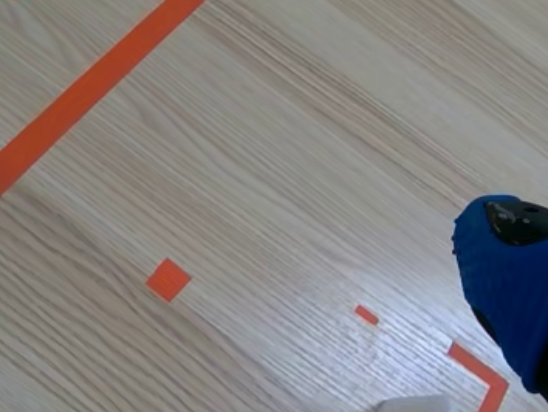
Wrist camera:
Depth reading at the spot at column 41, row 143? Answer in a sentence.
It's about 36.1 cm away.

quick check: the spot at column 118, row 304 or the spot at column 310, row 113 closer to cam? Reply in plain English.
The spot at column 118, row 304, by the look of it.

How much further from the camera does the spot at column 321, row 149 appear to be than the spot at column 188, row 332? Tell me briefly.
by 6.4 cm

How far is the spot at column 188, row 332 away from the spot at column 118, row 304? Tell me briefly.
Roughly 4.2 cm in a straight line.

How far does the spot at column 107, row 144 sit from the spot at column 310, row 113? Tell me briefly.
About 13.8 cm apart.

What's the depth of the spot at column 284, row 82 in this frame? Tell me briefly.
Approximately 42.0 cm.

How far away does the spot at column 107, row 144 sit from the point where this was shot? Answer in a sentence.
It's about 37.1 cm away.

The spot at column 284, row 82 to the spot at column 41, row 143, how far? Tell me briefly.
About 16.6 cm apart.

